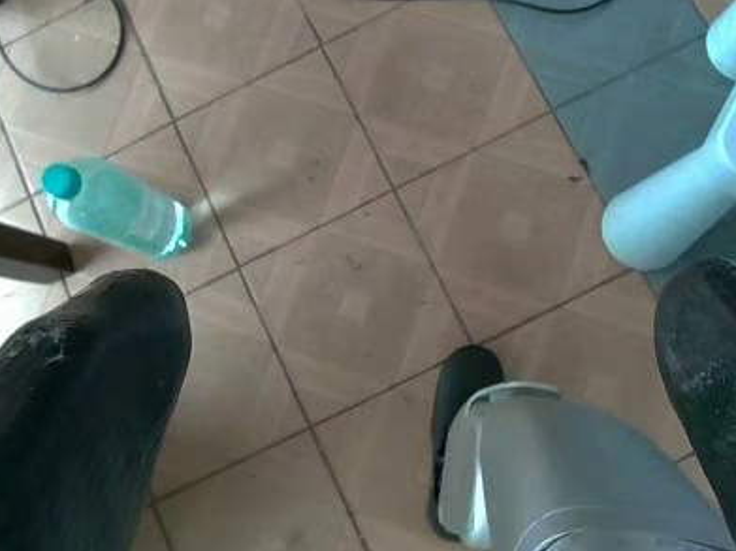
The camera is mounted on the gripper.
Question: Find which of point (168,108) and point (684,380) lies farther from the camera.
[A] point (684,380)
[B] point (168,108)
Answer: B

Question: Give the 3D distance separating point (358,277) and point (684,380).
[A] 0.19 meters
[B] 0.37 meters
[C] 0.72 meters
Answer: C

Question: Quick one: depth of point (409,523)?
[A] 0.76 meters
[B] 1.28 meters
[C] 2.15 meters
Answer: A

